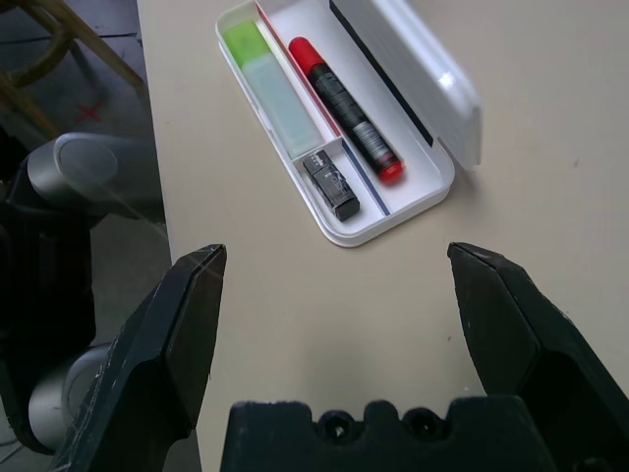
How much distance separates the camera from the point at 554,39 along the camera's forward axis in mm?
264

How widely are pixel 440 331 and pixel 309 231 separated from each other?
0.309 feet

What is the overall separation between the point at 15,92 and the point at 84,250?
3.306 feet

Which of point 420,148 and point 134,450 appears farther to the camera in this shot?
point 420,148

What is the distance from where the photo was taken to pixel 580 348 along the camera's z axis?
0.07 meters

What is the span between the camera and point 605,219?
0.22 metres

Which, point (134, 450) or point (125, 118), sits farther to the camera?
point (125, 118)

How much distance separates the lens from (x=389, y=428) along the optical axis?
0.06m

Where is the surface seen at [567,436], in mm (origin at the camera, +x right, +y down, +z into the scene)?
(50, 39, 74)

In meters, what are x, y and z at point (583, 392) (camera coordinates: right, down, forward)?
(0.050, 0.029, 0.070)

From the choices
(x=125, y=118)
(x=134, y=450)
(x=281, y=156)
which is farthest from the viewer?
(x=125, y=118)

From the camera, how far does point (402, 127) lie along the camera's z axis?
0.25 meters

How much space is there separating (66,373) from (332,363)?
258 millimetres

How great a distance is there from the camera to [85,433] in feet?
0.21

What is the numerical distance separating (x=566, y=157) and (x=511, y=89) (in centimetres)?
5.7

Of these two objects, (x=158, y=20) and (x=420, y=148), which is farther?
(x=158, y=20)

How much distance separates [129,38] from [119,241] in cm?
72.2

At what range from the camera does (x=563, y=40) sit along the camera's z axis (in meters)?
0.26

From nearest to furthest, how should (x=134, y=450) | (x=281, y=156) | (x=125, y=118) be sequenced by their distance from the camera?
(x=134, y=450), (x=281, y=156), (x=125, y=118)

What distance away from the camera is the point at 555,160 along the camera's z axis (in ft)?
0.78

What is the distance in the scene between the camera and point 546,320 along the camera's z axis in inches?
3.21

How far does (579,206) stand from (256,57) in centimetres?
23.3

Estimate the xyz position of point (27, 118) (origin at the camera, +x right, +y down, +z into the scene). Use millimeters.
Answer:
(-853, -353, 1162)
